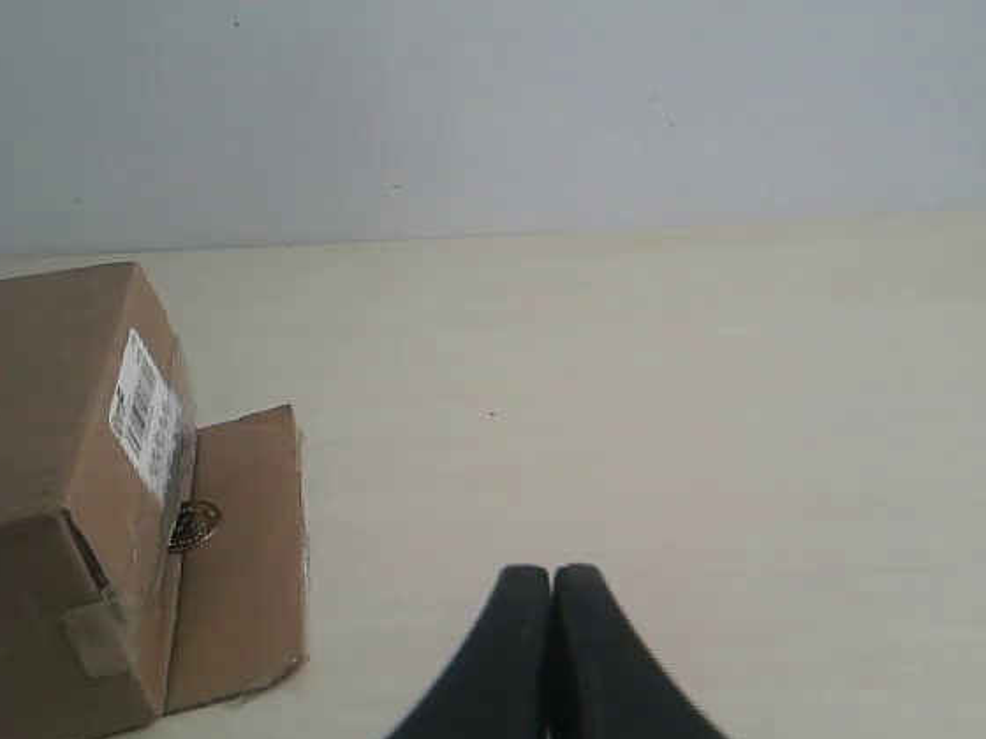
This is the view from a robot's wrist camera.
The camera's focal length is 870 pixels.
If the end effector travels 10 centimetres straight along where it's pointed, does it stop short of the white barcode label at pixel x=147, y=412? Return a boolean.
True
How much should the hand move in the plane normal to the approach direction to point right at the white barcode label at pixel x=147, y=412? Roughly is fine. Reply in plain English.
It's 16 centimetres left and 6 centimetres down in the gripper's frame.
